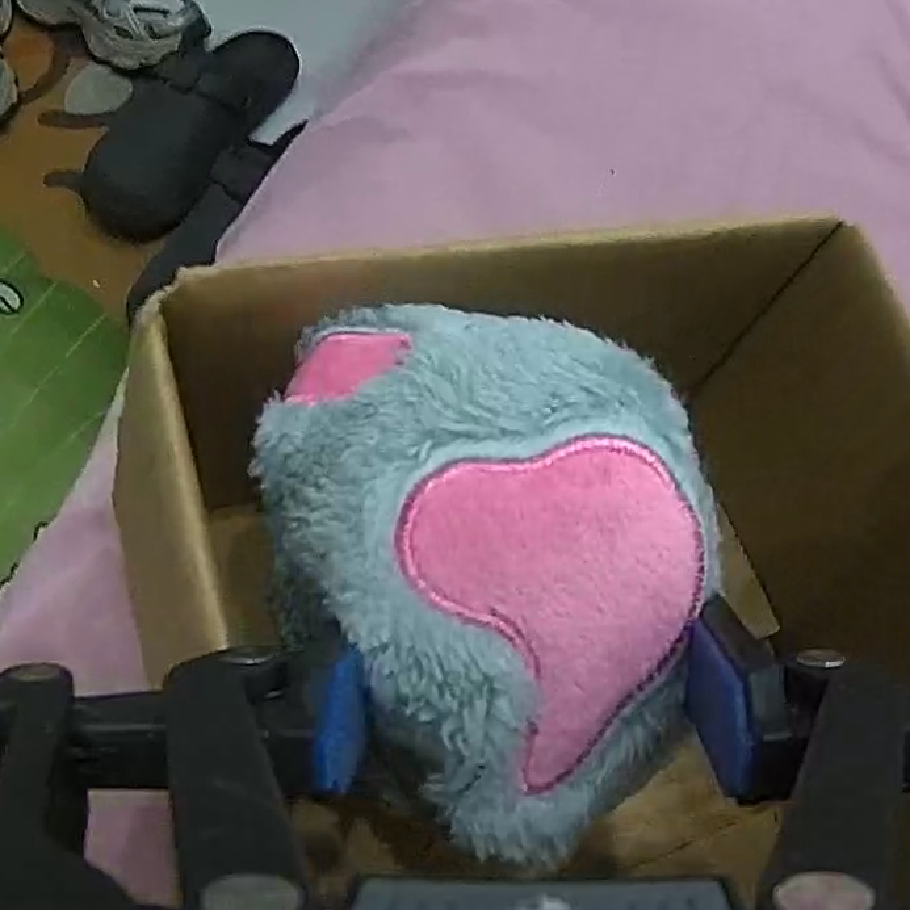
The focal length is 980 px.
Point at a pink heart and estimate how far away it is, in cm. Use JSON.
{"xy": [566, 550], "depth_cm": 13.0}
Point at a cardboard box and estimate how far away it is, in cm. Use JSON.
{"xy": [822, 414], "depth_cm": 23.2}
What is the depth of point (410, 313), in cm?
15.4
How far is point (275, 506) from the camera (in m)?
0.142
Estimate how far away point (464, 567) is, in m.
0.128
